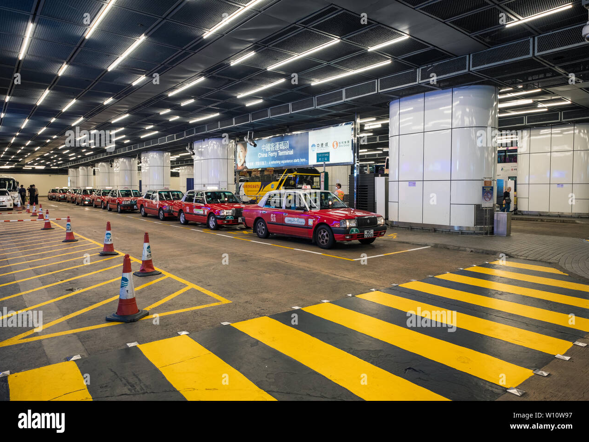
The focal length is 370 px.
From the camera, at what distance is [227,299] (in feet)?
19.9

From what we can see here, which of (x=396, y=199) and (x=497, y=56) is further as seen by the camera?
(x=396, y=199)

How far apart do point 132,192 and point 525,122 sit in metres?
27.7

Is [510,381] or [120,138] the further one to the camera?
[120,138]

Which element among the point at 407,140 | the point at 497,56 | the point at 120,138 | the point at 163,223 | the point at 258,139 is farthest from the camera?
the point at 120,138

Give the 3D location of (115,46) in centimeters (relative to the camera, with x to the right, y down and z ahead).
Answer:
(-565, -553, 1164)

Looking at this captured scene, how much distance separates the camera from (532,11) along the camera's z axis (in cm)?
911

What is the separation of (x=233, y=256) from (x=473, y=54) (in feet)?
32.8

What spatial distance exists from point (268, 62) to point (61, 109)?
48.5 feet

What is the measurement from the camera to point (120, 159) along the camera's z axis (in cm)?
4304

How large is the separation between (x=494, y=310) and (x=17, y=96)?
871 inches

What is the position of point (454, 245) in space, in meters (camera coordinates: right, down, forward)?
(4.97, 0.77, 11.40)

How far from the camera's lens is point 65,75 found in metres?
14.7

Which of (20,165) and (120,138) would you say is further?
(20,165)

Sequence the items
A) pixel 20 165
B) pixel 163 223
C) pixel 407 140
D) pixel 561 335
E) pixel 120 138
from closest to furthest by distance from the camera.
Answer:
pixel 561 335 → pixel 407 140 → pixel 163 223 → pixel 120 138 → pixel 20 165

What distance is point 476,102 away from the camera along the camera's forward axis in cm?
1364

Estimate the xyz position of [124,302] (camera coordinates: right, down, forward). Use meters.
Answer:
(-2.39, 1.15, 5.19)

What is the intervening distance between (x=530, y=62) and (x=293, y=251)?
30.4ft

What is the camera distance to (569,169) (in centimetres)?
2161

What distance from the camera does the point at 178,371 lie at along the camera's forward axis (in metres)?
3.63

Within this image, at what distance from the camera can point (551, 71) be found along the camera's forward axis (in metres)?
12.2

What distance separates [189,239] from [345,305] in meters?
8.88
